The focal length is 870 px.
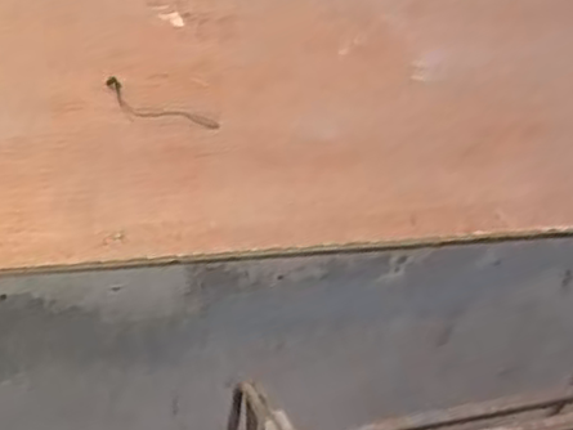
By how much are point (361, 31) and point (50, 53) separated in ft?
1.002

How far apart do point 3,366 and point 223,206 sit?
0.179m

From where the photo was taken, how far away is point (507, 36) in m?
0.845

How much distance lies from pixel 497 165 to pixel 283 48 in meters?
0.207

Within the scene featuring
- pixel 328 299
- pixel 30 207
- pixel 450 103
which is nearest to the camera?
pixel 30 207

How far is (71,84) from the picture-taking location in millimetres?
652

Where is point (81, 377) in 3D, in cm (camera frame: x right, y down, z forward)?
(-14.0, 11.2, 57.9)

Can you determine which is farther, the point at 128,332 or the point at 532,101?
the point at 532,101

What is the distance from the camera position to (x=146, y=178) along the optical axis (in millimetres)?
581

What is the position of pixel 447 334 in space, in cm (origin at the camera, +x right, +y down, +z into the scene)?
(11.3, 8.7, 67.8)

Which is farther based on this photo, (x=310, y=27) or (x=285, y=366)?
(x=310, y=27)

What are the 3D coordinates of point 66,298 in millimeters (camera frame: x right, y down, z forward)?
(-135, 51, 518)

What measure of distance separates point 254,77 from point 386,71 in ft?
0.425

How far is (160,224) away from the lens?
1.803 ft

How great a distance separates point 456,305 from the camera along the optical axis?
66.6 centimetres

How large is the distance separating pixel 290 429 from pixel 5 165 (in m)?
0.251

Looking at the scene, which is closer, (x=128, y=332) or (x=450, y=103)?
(x=128, y=332)

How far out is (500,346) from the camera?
718mm

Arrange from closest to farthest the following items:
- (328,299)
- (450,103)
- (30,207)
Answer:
(30,207) → (328,299) → (450,103)

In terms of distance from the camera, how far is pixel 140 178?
580mm

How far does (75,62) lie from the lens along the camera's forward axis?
0.681 metres

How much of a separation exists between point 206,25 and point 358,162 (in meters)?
0.230

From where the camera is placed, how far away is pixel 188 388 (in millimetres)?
627
